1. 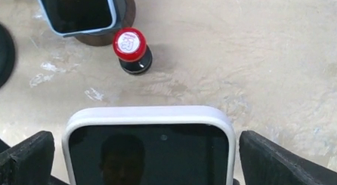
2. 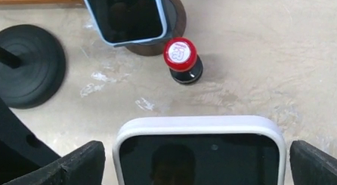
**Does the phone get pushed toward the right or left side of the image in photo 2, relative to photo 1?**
right

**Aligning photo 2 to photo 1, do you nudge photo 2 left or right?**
left

